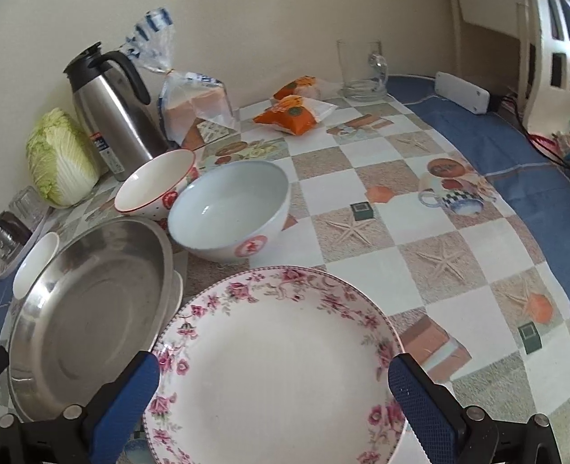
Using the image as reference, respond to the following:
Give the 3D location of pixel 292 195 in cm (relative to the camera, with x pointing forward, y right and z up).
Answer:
(30.8, 0.9, 4.1)

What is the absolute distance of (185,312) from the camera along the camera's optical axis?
0.198m

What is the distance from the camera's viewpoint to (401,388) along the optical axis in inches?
3.35

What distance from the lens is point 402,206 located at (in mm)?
261

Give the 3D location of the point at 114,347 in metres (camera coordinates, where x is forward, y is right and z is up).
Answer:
(0.190, -0.149, -0.095)

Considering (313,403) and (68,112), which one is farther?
(68,112)

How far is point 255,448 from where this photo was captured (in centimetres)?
13.9

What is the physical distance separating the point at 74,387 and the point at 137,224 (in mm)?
174

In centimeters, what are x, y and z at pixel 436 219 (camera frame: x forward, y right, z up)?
(24.1, 14.8, 1.6)

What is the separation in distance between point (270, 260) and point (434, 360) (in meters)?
0.164

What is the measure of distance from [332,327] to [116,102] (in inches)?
19.50

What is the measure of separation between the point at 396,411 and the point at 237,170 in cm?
25.2

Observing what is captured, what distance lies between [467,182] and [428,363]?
0.217 meters

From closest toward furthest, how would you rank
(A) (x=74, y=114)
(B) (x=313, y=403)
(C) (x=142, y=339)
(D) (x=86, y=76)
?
(B) (x=313, y=403) → (C) (x=142, y=339) → (D) (x=86, y=76) → (A) (x=74, y=114)

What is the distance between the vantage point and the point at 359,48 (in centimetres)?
40.9

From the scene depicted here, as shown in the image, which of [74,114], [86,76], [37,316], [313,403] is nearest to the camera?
[313,403]

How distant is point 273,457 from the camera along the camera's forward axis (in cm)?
13.4

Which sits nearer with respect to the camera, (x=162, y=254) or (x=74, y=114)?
(x=162, y=254)

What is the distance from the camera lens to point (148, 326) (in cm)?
19.9

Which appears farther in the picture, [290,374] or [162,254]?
[162,254]

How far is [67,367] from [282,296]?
8.84 inches

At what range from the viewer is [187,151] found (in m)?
0.319

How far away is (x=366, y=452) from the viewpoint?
0.386 ft
